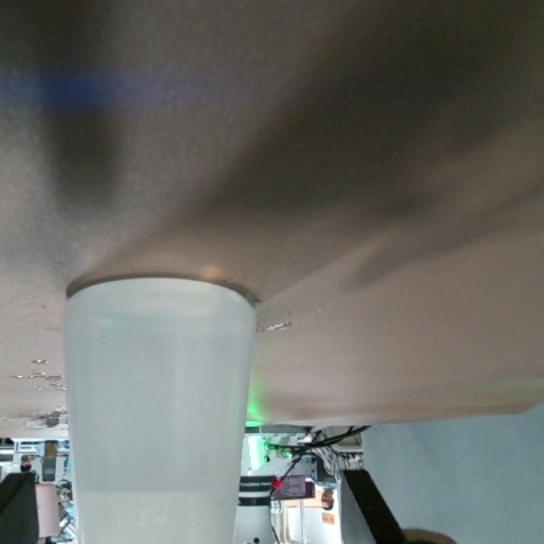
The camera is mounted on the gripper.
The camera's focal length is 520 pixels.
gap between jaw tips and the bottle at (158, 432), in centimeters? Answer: Something like 2.0 centimeters.
